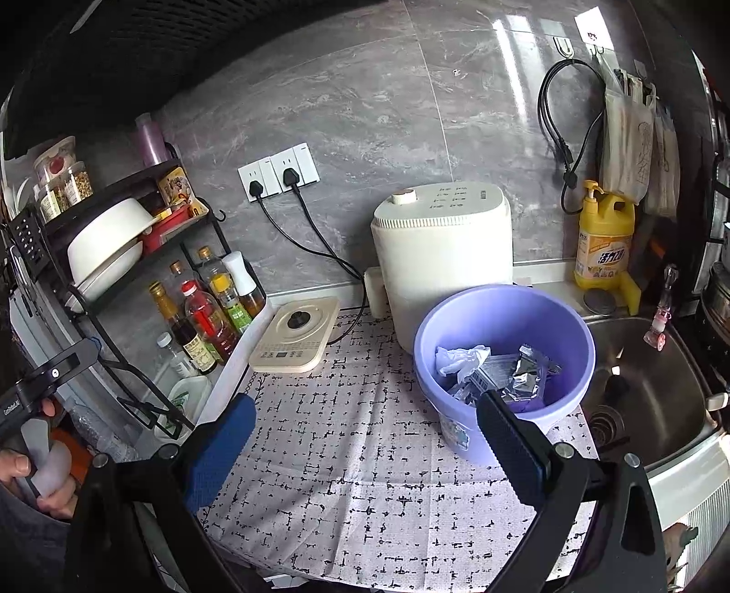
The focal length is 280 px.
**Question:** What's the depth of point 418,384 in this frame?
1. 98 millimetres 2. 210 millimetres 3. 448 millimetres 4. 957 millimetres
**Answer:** 3.

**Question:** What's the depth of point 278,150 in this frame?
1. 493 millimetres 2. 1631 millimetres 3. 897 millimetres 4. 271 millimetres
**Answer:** 1.

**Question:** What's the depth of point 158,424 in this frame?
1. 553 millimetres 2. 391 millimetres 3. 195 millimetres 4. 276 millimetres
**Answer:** 2.

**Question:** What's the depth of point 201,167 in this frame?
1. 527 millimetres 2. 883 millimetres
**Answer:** 1.

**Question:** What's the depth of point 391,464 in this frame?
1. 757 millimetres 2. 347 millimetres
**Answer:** 2.

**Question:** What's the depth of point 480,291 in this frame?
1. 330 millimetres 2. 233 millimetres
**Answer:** 1.

